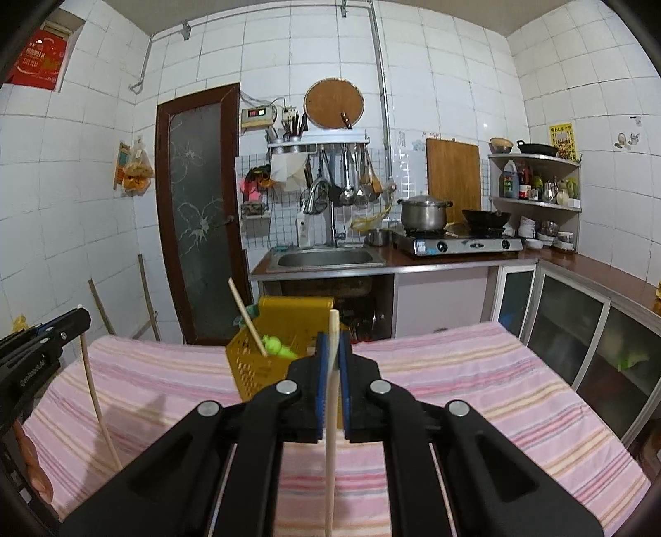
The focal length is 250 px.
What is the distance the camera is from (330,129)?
1.385m

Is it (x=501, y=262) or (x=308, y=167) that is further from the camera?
(x=308, y=167)

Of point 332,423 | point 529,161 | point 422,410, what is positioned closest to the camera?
point 422,410

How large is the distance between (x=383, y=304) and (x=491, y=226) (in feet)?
2.512

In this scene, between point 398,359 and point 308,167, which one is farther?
point 308,167

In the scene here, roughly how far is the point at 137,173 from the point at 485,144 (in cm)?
248.7

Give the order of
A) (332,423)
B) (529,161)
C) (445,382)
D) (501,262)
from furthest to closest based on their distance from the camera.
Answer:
(529,161) → (501,262) → (445,382) → (332,423)

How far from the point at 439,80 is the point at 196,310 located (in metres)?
2.480

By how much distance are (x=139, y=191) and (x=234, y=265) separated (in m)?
0.953

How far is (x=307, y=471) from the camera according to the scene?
0.237 m

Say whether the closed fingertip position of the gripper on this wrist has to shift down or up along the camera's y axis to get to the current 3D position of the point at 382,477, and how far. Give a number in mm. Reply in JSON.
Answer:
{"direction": "down", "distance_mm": 206}

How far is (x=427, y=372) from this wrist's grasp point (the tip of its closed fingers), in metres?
0.347

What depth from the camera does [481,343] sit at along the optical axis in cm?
44.8

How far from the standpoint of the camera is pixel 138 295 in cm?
147.3

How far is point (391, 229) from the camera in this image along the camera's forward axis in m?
1.496

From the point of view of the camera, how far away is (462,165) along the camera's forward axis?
148.5 centimetres

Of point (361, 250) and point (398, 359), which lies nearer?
point (398, 359)

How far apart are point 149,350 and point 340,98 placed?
160.6 cm

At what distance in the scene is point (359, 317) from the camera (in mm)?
1500

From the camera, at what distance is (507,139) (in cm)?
145.8

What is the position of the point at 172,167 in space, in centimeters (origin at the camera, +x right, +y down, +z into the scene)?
(-109.3, -71.6, 139.9)

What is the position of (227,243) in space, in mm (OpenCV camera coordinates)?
(-691, -180, 1581)

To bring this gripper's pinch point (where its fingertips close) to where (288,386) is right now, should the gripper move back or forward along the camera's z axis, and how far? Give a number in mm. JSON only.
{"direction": "back", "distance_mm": 54}

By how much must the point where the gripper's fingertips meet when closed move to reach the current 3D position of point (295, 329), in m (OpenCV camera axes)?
(-0.052, 0.047, 0.225)

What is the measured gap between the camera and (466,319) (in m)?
1.253

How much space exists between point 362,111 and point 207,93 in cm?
106.3

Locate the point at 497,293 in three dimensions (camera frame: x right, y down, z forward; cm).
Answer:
(87.8, 11.7, 114.1)
